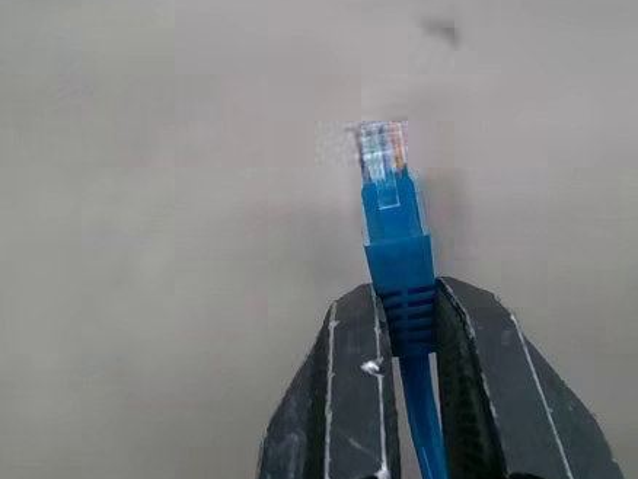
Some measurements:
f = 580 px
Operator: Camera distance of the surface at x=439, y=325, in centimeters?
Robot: 8.9 centimeters
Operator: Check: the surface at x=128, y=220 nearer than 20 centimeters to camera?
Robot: yes
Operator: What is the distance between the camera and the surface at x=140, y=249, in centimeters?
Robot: 12.6 centimeters
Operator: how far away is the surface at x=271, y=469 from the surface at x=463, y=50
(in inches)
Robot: 4.3 inches
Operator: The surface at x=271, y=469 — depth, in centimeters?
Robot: 6.3 centimeters
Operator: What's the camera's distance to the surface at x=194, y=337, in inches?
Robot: 4.7 inches
